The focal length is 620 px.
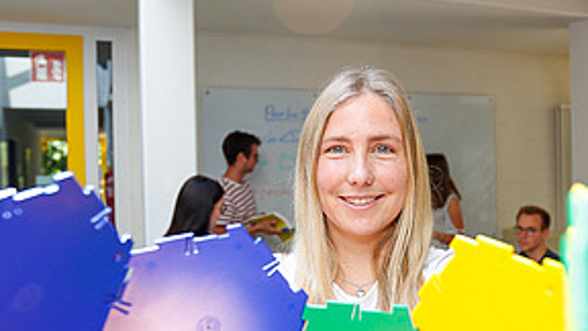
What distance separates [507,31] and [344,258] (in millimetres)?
3799

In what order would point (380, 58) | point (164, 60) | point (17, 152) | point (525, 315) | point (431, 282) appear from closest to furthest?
1. point (525, 315)
2. point (431, 282)
3. point (164, 60)
4. point (17, 152)
5. point (380, 58)

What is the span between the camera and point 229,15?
407 centimetres

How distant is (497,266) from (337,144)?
2.13 ft

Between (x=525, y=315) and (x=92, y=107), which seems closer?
(x=525, y=315)

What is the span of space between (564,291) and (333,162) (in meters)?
0.72

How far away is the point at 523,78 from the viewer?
5.45 metres

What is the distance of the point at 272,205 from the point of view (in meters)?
4.63

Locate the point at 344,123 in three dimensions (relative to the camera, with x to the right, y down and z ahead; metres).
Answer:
(0.09, -0.07, 1.01)

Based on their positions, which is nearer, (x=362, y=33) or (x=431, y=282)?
(x=431, y=282)

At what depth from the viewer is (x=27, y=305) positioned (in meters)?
0.36

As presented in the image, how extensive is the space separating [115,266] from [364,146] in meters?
0.61

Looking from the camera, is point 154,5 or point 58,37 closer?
point 154,5

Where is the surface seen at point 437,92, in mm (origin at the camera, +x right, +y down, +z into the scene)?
(1224, -610, 5115)

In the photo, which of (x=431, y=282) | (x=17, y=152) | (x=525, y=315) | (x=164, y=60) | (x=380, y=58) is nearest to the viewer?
(x=525, y=315)

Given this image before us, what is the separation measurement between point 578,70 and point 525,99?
4.70ft

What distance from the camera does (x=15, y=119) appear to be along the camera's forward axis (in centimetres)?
407

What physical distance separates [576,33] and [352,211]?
3669 millimetres

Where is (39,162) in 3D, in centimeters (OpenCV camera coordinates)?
(-158, -2, 412)

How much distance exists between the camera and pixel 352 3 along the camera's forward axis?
12.2ft

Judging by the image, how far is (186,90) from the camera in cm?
301

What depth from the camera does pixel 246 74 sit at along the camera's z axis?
184 inches

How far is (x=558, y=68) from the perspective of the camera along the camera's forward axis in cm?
558
